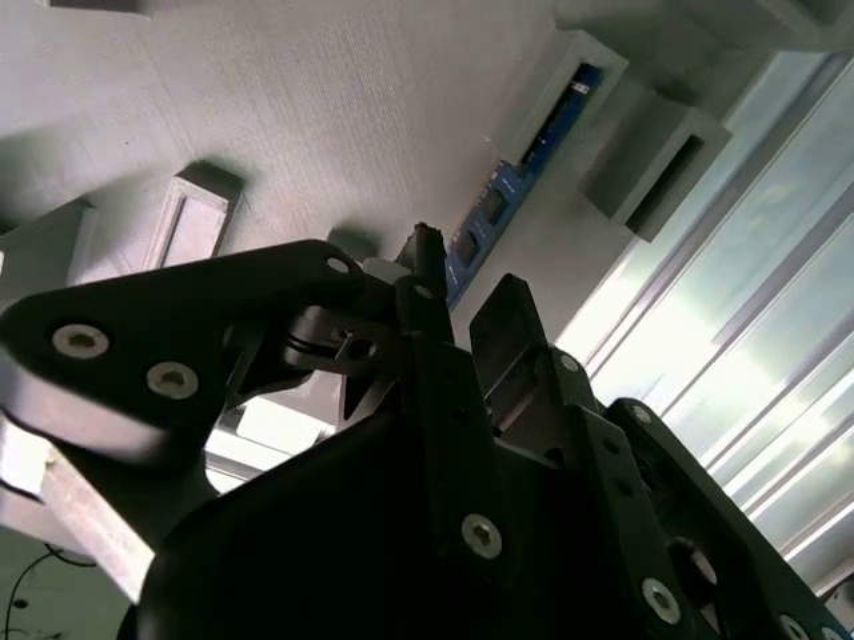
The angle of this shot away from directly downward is 30 deg.
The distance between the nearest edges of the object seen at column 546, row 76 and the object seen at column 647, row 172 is 20 mm.
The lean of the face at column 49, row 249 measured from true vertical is 1 deg.
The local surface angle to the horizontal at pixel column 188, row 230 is 4 deg.
